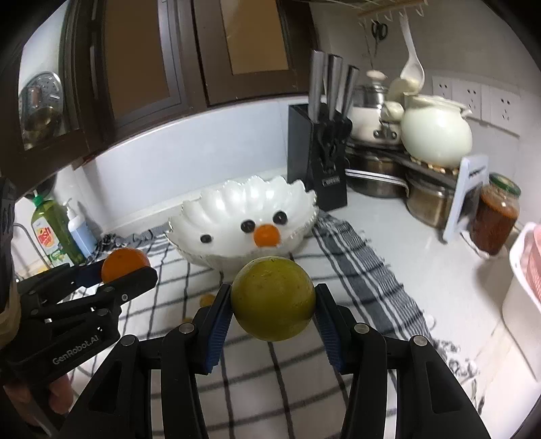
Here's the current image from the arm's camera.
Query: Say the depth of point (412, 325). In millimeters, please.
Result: 200 millimeters
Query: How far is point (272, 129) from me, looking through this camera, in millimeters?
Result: 502 millimeters
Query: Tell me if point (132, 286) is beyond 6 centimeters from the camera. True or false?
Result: True
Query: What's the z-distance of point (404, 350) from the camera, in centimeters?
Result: 6.3 centimeters
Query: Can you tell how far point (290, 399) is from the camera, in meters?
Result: 0.164 meters
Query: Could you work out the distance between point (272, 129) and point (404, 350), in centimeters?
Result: 54.6 centimeters
